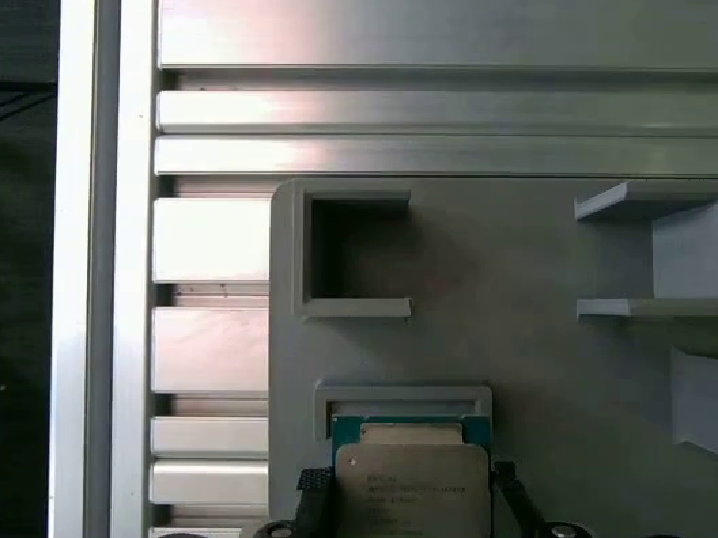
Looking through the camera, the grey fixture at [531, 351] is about 0.186 m away.
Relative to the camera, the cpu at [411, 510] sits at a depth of 0.146 m.
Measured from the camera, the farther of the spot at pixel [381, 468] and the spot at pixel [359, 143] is the spot at pixel [359, 143].
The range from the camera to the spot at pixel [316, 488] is 0.143 m.
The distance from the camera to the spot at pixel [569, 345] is 0.185 m.
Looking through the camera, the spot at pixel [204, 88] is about 0.206 m away.
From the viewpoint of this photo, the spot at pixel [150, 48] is 0.203 m away.
